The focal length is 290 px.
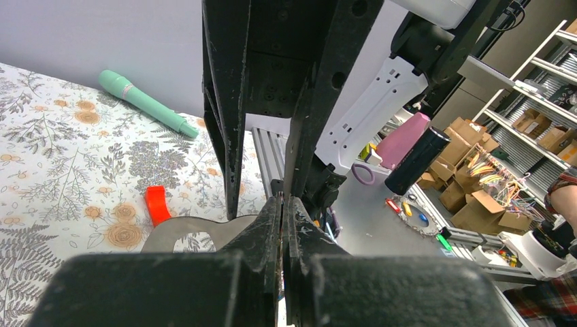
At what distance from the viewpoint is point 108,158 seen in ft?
1.603

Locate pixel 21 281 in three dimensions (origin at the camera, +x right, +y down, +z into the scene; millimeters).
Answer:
(-284, 122, 307)

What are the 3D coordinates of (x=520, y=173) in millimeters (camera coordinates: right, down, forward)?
(2766, 81, 3475)

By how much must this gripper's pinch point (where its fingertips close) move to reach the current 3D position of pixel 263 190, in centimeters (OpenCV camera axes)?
(-5.2, 3.1, 46.0)

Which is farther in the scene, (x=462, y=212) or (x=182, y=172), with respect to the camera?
(x=462, y=212)

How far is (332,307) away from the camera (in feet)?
0.097

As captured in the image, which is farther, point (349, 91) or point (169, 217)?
point (349, 91)

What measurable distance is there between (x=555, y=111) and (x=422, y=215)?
352.8cm

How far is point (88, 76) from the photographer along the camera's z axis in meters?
0.625

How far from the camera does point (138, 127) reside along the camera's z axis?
588 millimetres

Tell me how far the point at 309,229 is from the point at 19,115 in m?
0.599

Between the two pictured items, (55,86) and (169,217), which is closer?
(169,217)

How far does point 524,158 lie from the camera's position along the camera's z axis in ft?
11.408

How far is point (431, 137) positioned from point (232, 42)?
2.511ft

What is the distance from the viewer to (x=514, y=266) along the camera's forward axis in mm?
836

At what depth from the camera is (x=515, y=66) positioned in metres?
3.486

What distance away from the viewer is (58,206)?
38.7cm

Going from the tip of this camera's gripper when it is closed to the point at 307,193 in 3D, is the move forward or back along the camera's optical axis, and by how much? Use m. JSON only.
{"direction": "forward", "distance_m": 0.337}

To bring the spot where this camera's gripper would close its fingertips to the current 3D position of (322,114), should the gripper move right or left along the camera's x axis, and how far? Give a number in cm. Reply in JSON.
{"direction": "right", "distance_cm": 1.8}

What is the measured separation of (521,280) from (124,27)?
1149mm

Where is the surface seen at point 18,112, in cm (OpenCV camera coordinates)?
(-45.0, -8.9, 48.0)

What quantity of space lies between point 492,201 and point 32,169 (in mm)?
3156

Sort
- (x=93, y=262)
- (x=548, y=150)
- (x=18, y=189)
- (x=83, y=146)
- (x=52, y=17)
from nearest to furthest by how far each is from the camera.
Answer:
(x=93, y=262) < (x=18, y=189) < (x=83, y=146) < (x=52, y=17) < (x=548, y=150)

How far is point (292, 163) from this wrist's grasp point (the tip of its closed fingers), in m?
0.023

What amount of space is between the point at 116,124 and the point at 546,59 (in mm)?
4401

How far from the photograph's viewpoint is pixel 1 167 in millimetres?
393

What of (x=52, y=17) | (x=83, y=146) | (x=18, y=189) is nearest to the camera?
(x=18, y=189)
